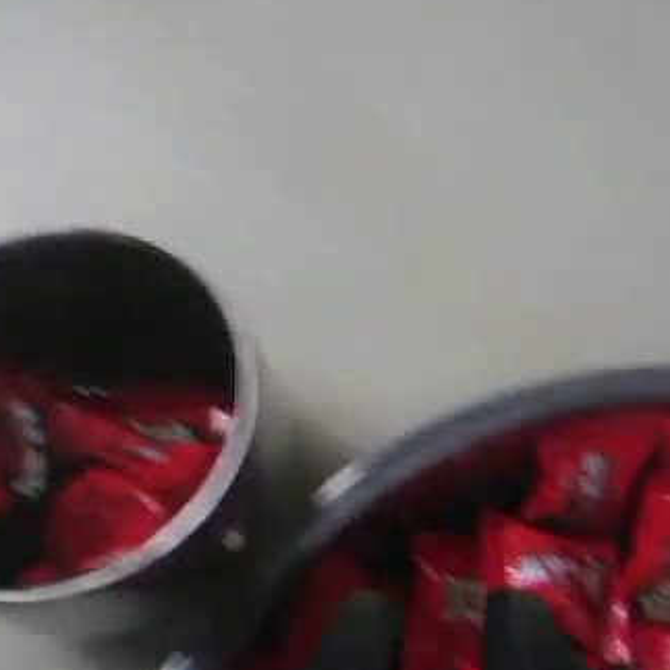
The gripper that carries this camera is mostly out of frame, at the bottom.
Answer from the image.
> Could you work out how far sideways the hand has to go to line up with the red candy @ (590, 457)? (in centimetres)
Right by 3.2 cm.
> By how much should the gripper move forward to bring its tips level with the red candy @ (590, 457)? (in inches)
4.0 in.
